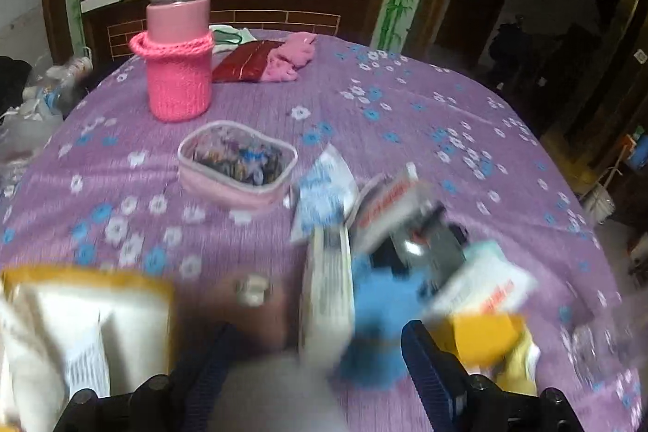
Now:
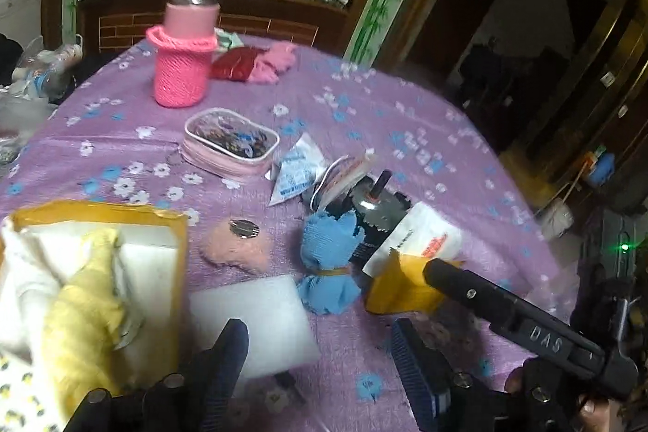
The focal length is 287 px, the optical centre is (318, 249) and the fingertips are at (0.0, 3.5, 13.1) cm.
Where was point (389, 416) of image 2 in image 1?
out of view
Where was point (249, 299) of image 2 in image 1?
[266, 381]
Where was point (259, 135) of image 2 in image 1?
[272, 152]
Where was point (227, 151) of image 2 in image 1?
[231, 179]
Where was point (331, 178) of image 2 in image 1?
[366, 209]
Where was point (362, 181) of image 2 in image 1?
[407, 218]
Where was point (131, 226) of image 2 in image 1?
[116, 291]
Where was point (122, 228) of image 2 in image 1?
[108, 293]
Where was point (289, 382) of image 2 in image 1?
out of view
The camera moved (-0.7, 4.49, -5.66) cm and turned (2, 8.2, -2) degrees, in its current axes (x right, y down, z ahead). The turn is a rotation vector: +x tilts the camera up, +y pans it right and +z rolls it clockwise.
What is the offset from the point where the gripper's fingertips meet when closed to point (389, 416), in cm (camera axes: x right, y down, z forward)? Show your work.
In image 1: out of view, so can't triangulate
Estimated depth: about 19.0 cm
Right of the camera: about 5.4 cm
Down from the camera: about 12.8 cm
Offset = (right, down, depth) - fingertips = (5.4, 12.8, 19.0) - (0.0, 3.5, 13.1) = (5.4, 9.3, 5.9) cm
Between the fingers? no
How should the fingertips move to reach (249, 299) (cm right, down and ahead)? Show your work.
In image 1: (266, 381)
Lens distortion: too large to triangulate
Estimated depth: about 19.5 cm
Right of the camera = (x - centre x) * depth / focal length = (249 - 318) * 19.5 / 287 = -4.7 cm
Down from the camera = (y - centre y) * depth / focal length = (299 - 249) * 19.5 / 287 = 3.4 cm
Offset = (right, down, depth) - fingertips = (-4.7, 3.4, 19.5) - (0.0, 3.5, 13.1) = (-4.7, -0.1, 6.4) cm
Between the fingers? no
